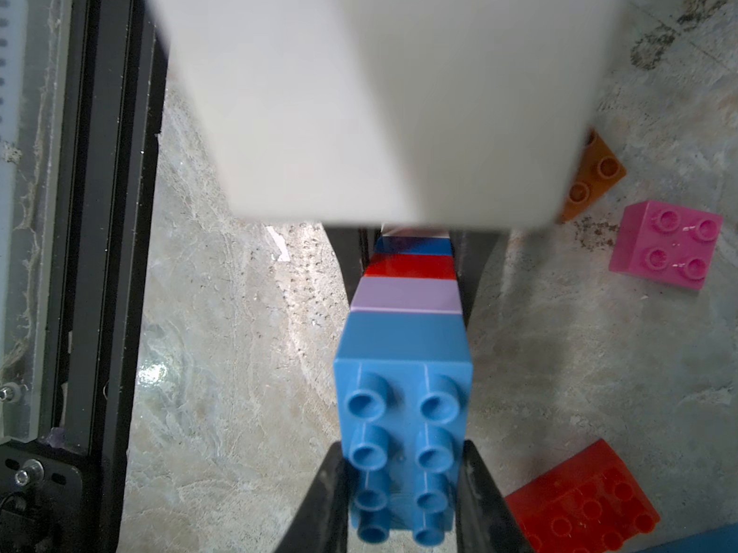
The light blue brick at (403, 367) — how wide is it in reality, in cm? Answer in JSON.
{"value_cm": 3.1}
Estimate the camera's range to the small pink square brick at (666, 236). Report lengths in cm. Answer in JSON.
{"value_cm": 13.9}
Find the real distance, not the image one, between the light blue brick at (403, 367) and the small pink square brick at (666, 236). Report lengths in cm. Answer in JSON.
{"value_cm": 13.8}
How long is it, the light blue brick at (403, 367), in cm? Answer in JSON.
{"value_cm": 5.9}
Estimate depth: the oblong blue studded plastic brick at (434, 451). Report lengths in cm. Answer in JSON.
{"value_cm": 8.2}
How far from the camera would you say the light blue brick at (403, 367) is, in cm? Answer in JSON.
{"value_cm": 7.5}
